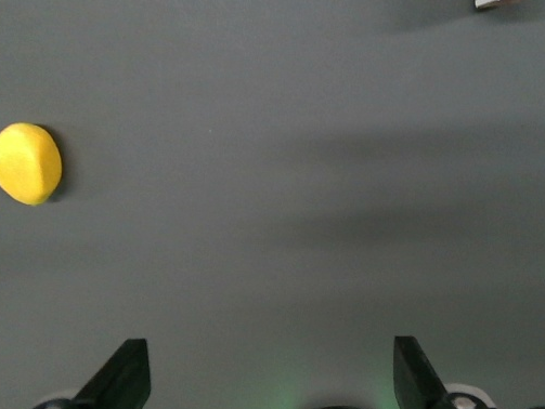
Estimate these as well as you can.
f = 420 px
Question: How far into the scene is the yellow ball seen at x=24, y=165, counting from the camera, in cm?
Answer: about 43.2 cm

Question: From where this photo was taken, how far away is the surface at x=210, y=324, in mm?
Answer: about 540 mm

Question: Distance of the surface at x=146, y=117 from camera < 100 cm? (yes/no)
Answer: yes

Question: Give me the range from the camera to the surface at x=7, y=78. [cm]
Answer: about 44.2 cm

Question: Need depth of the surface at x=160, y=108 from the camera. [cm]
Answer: about 44.3 cm

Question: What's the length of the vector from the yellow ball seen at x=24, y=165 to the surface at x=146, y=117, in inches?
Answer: about 5.0 in

